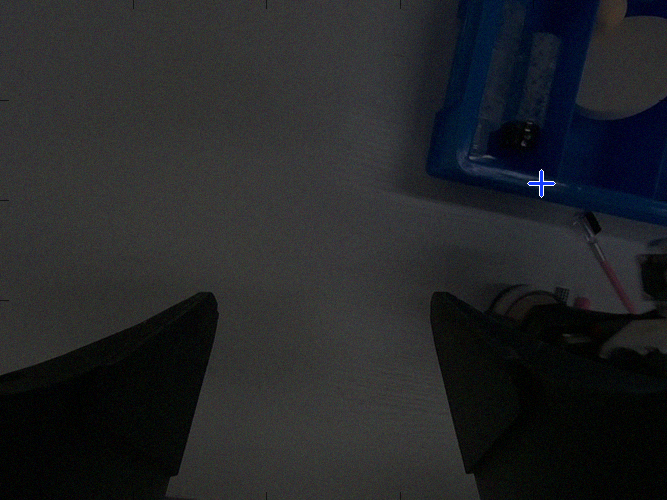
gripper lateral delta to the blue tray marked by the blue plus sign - 14.9 centimeters right
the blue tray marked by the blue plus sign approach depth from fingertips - 13.4 centimeters
